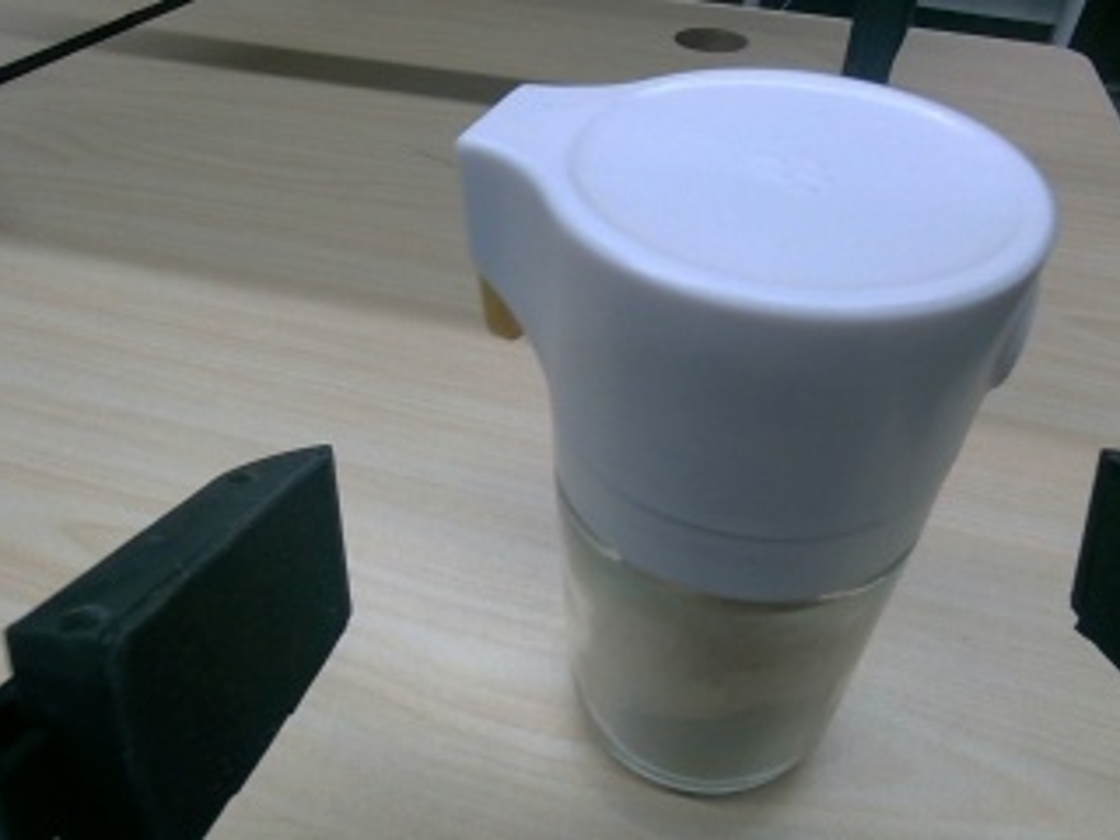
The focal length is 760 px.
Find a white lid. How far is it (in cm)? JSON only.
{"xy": [761, 236], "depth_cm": 8.0}
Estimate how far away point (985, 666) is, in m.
0.187
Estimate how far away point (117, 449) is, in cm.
23.1
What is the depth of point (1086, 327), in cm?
29.2
